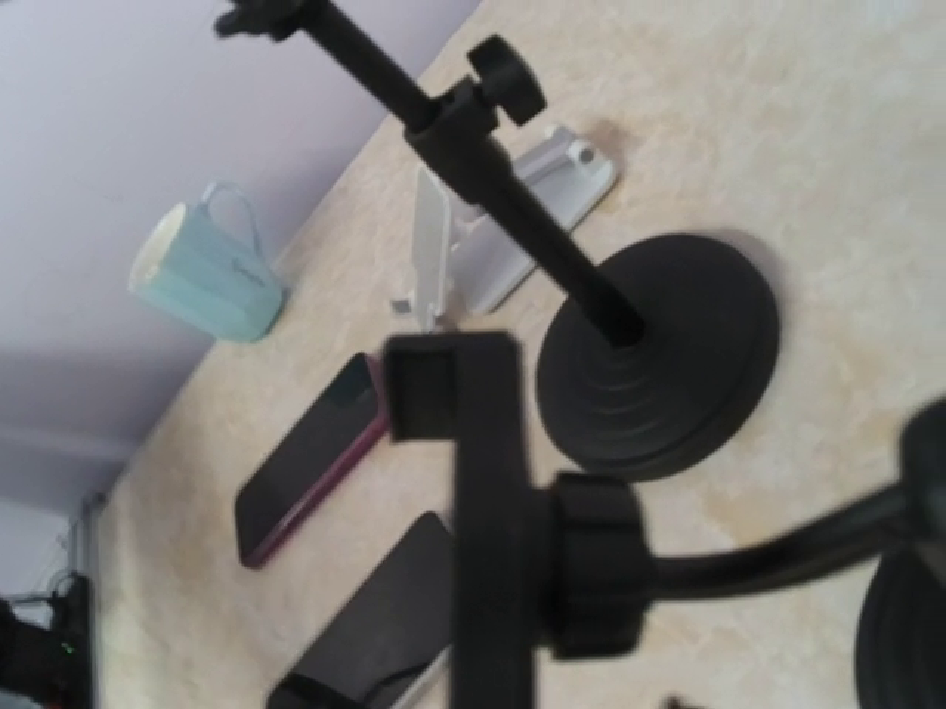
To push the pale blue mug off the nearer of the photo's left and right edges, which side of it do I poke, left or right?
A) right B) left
A) right

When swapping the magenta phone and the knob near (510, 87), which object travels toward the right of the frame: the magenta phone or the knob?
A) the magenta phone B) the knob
A) the magenta phone

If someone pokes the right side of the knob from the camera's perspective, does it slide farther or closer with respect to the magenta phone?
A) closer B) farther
A) closer

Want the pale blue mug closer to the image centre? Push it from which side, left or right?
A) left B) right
A) left

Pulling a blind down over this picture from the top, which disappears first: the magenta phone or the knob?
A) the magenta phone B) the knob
B) the knob

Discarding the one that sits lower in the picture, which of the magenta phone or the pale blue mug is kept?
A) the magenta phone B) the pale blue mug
B) the pale blue mug

